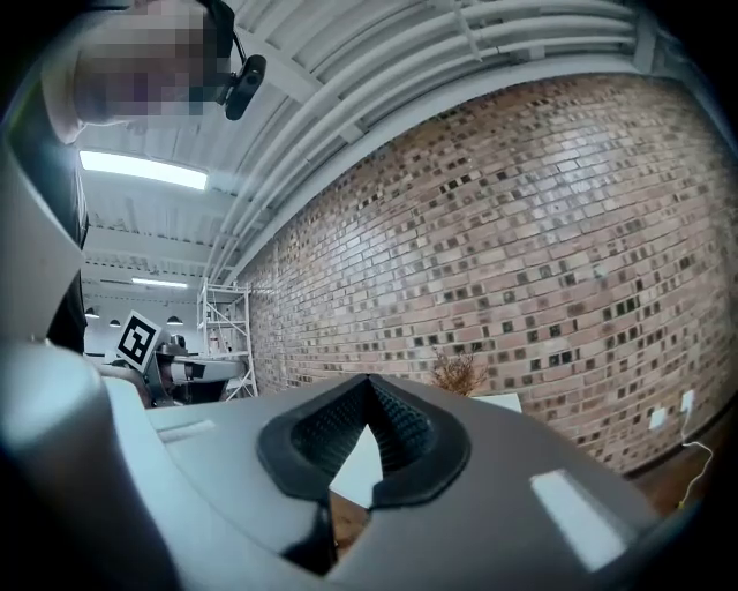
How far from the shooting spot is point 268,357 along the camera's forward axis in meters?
1.752

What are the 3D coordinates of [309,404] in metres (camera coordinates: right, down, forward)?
(-0.027, 0.050, 0.068)

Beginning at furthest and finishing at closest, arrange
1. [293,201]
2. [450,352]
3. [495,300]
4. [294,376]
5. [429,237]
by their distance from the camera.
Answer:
[293,201], [294,376], [429,237], [450,352], [495,300]

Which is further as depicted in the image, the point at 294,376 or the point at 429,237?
the point at 294,376

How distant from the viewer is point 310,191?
148.7 centimetres

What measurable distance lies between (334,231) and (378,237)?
1.327 feet

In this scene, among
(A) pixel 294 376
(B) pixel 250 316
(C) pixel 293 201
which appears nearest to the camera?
(A) pixel 294 376

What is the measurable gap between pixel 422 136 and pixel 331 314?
4.385ft

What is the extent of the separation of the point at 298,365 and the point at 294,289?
0.676m

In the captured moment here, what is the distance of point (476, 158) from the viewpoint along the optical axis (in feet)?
2.251

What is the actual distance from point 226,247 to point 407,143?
2.707m

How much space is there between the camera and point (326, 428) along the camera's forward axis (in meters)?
0.068

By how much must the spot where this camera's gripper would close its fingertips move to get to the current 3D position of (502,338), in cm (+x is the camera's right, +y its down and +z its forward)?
(56.0, 14.2, 50.4)

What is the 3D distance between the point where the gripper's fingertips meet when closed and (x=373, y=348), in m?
0.911

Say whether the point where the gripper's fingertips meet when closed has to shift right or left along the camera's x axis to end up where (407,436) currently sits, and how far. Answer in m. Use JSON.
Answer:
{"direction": "right", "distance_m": 0.025}

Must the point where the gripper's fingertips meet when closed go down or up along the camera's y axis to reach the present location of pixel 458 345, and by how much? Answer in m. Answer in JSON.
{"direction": "down", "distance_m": 0.189}

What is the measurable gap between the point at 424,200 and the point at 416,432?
1.004 metres

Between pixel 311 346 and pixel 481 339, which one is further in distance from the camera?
pixel 311 346

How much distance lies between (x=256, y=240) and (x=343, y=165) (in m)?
1.745

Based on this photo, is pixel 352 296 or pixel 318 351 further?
pixel 318 351

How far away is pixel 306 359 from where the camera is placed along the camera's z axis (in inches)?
52.33

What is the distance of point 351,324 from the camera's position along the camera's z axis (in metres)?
1.081

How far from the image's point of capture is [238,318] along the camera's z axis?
2506mm

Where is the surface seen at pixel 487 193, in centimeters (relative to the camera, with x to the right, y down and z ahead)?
(55.6, -46.6, 66.7)

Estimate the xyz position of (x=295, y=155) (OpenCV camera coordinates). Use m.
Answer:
(-0.577, -1.071, 1.098)

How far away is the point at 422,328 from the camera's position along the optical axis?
81.9 centimetres

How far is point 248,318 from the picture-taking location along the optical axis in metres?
2.126
